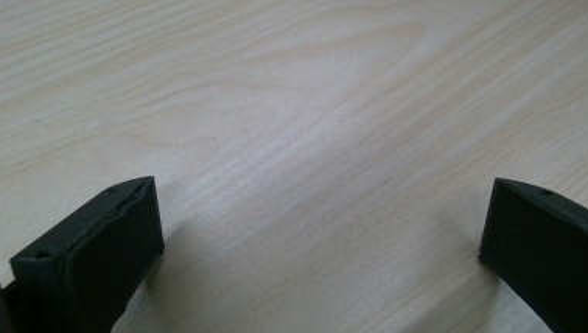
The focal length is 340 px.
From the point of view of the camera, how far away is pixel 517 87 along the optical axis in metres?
0.124

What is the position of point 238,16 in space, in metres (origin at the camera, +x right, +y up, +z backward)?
(-0.023, 0.062, -0.141)

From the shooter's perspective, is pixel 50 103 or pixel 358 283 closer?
pixel 358 283

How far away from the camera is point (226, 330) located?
0.283ft

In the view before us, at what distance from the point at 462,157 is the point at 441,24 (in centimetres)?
6.3

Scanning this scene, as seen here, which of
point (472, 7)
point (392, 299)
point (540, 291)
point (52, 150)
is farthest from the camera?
point (472, 7)

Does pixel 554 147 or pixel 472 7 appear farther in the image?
pixel 472 7

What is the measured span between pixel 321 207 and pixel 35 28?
5.48 inches

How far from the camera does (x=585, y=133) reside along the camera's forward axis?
0.115m

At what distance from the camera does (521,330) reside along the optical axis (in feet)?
0.283

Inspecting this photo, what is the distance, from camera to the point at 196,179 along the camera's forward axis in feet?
0.350

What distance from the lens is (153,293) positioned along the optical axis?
9.1 centimetres

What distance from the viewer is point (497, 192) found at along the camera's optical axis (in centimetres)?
8.0

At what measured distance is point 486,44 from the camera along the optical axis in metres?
0.134

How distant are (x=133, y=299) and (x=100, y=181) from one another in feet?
0.130

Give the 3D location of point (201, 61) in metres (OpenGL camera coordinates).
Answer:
(-0.035, 0.040, -0.130)

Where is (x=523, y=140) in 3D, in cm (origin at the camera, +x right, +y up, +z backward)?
(7.7, 0.9, -11.3)

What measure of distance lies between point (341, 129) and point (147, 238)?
6.9cm

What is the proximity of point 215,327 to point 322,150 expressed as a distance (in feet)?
0.201

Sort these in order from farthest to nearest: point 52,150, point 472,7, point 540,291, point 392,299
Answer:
point 472,7 → point 52,150 → point 392,299 → point 540,291

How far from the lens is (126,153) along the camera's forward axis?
0.111 m

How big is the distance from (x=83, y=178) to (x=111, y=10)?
0.080 metres

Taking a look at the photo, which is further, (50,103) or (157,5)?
(157,5)
